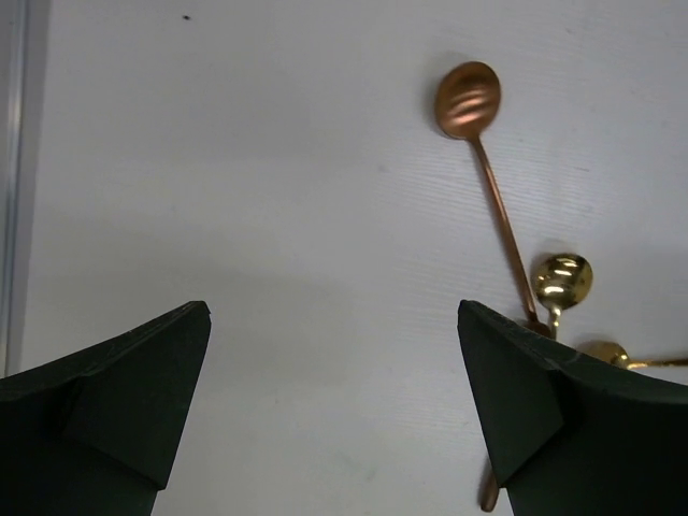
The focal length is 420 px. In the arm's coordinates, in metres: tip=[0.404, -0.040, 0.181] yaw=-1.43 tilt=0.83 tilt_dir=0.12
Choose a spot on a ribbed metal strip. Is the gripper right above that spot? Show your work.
Ribbed metal strip: pixel (12, 194)
Going straight down, the gripper lands at: (334, 272)
Error right in the image ≈ -0.246 m
Error up in the image ≈ 0.061 m
Image right, in the arm's axes = (cos(yaw), sin(yaw)) = (cos(-1.43), sin(-1.43)) = (0.140, -0.990)
Image up, in the arm's axes = (-sin(yaw), cos(yaw)) = (0.990, 0.140)
Move = error right · image right + error up · image up = -0.246 · (0.140, -0.990) + 0.061 · (0.990, 0.140) = (0.026, 0.252) m
New position = tip + move = (0.404, -0.040) + (0.026, 0.252) = (0.430, 0.212) m
Length of the move = √(0.026² + 0.252²) = 0.253 m
Lined up (within 0.02 m)? 0.253 ≥ 0.02, so no
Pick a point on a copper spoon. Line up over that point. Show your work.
Copper spoon: pixel (470, 99)
Going straight down, the gripper lands at: (334, 272)
Error right in the image ≈ 0.092 m
Error up in the image ≈ 0.116 m
Image right, in the arm's axes = (cos(yaw), sin(yaw)) = (cos(-1.43), sin(-1.43)) = (0.140, -0.990)
Image up, in the arm's axes = (-sin(yaw), cos(yaw)) = (0.990, 0.140)
Move = error right · image right + error up · image up = 0.092 · (0.140, -0.990) + 0.116 · (0.990, 0.140) = (0.128, -0.075) m
New position = tip + move = (0.404, -0.040) + (0.128, -0.075) = (0.532, -0.115) m
Length of the move = √(0.128² + (-0.075)²) = 0.148 m
Lined up to begin with (within 0.02 m)? 0.148 ≥ 0.02, so no
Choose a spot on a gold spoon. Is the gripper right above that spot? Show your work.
Gold spoon: pixel (561, 277)
Going straight down, the gripper lands at: (334, 272)
Error right in the image ≈ 0.165 m
Error up in the image ≈ -0.005 m
Image right, in the arm's axes = (cos(yaw), sin(yaw)) = (cos(-1.43), sin(-1.43)) = (0.140, -0.990)
Image up, in the arm's axes = (-sin(yaw), cos(yaw)) = (0.990, 0.140)
Move = error right · image right + error up · image up = 0.165 · (0.140, -0.990) + (-0.005) · (0.990, 0.140) = (0.018, -0.164) m
New position = tip + move = (0.404, -0.040) + (0.018, -0.164) = (0.422, -0.204) m
Length of the move = √(0.018² + (-0.164)²) = 0.165 m
Lined up (within 0.02 m)? 0.165 ≥ 0.02, so no
